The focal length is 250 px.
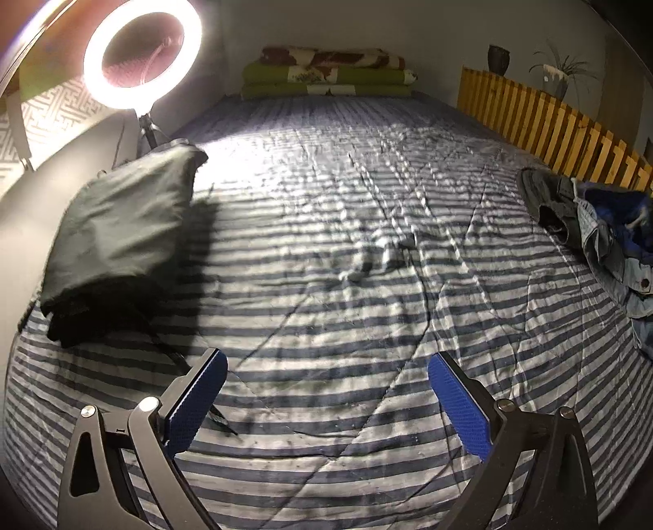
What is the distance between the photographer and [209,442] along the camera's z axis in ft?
0.473

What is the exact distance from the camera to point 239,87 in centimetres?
100.8

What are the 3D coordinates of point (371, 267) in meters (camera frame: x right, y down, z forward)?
(0.044, -0.011, 0.252)

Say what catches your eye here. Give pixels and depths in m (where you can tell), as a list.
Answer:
- dark vase (498, 59)
- ring light (143, 53)
- striped bedspread (327, 253): 0.266 m
- potted plant (559, 78)

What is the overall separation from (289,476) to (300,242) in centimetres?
23.0

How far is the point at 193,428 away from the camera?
2.78 inches

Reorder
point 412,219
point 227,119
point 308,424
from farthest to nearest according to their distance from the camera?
point 227,119, point 412,219, point 308,424

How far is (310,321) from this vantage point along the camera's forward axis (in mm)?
214

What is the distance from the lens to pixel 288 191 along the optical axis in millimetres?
352

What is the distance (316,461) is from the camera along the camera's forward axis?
14.1cm

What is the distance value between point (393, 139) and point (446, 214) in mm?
313

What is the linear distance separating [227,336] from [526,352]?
0.282 m

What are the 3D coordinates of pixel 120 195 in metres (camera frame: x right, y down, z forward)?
(-0.256, -0.103, 0.219)

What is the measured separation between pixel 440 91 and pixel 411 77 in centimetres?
17.3

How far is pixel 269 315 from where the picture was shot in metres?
0.218

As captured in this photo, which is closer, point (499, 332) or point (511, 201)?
point (499, 332)

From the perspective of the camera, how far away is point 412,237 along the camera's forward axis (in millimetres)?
279

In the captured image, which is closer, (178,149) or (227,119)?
(178,149)
